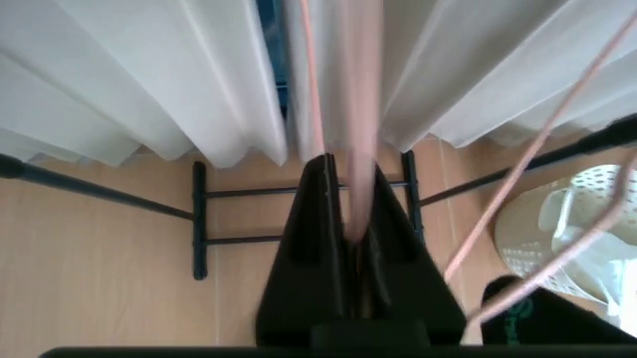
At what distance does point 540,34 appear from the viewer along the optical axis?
0.533 m

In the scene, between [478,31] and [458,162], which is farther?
[458,162]

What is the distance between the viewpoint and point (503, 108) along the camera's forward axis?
845 millimetres

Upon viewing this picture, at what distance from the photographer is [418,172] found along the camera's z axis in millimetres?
1226

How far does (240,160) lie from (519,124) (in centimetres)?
95.0

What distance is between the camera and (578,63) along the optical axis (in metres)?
0.598

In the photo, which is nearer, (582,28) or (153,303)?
(582,28)

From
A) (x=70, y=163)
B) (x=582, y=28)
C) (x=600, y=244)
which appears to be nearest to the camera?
(x=582, y=28)

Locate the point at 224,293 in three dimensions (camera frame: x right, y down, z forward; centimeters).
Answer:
(-31.5, 39.0, 111.0)

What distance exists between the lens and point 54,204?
3.816 feet

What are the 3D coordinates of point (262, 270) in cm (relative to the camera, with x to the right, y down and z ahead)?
(-18.9, 31.7, 113.1)

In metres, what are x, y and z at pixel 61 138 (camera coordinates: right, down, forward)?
(-0.683, -0.111, 0.860)

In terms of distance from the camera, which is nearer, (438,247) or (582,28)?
(582,28)

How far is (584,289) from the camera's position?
826 millimetres

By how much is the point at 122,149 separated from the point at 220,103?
0.543 meters

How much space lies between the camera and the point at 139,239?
1.145 meters

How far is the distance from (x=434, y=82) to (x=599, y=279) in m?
0.676

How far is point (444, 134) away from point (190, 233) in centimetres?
97.1

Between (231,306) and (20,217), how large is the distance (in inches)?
32.47

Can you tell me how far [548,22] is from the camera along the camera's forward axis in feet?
1.632

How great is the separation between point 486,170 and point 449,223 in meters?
0.259

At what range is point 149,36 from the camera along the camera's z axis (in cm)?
49.5

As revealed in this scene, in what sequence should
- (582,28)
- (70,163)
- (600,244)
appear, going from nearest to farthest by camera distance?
1. (582,28)
2. (600,244)
3. (70,163)
